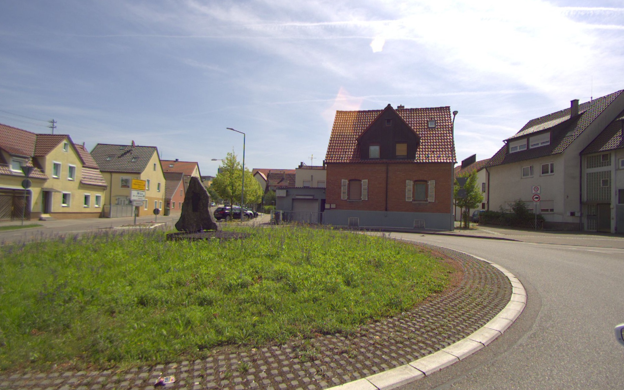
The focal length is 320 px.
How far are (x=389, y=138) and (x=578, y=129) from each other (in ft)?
54.9

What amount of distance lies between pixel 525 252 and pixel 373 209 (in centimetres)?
1430

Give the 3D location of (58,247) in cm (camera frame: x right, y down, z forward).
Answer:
(-550, 110, 711)

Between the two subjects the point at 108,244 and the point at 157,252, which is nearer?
the point at 157,252

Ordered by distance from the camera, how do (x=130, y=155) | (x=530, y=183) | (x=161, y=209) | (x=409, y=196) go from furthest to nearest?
(x=161, y=209) > (x=130, y=155) > (x=530, y=183) > (x=409, y=196)

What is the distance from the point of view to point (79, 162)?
106 feet

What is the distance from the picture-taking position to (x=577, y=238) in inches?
685

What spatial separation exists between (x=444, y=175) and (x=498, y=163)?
48.4 ft

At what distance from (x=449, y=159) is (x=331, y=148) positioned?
8.81 m

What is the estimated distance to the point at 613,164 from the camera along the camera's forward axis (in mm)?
24544

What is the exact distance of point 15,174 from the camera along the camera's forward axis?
25.4 meters

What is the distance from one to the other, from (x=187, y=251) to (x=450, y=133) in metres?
20.7

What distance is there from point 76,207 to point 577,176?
45571 mm

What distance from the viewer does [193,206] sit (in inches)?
358

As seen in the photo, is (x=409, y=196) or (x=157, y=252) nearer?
(x=157, y=252)

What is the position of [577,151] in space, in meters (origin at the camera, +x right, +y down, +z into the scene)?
(22.15, -3.46, 26.84)

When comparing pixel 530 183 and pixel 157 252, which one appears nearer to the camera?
pixel 157 252

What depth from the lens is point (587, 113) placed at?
91.9ft

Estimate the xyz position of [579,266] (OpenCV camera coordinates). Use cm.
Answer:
(679, 174, 813)

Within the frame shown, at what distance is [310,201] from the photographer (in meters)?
28.5

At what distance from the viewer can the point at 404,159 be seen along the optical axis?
23.7m

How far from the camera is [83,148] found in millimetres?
35804

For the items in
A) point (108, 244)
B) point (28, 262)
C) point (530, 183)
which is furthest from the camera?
point (530, 183)
